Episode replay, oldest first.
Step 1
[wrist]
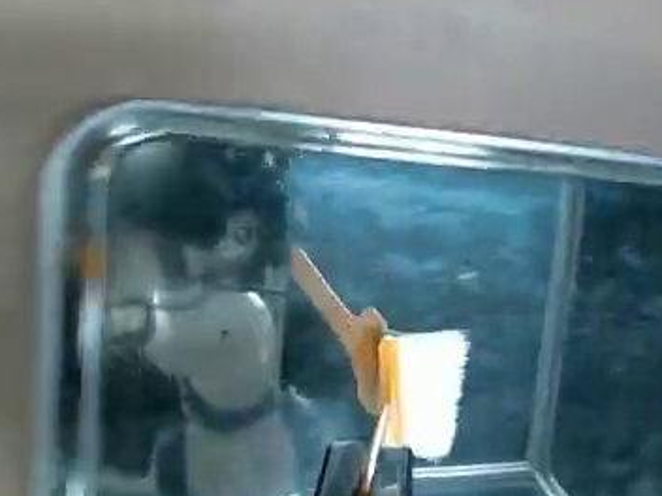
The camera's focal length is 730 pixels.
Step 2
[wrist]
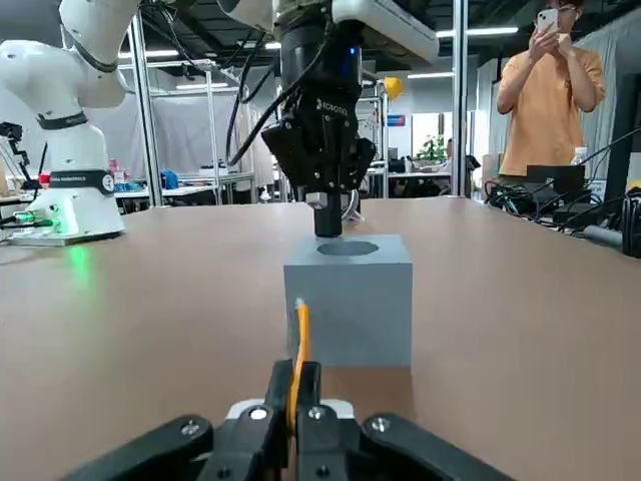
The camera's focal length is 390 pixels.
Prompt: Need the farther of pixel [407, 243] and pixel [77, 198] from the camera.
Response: Pixel [77, 198].

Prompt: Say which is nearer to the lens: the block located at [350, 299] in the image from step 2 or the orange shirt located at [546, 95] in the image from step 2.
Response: The block.

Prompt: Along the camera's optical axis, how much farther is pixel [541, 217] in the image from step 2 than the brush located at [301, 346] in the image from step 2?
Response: About 74.6cm.

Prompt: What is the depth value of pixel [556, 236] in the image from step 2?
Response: About 68.7cm.

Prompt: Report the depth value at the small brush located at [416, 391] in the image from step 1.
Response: About 20.1cm.

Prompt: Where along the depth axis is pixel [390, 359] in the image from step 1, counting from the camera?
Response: About 19.2cm.

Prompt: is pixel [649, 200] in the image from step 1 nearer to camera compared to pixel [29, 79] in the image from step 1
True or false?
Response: False.

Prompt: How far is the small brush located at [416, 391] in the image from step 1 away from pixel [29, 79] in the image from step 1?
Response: About 14.3cm.

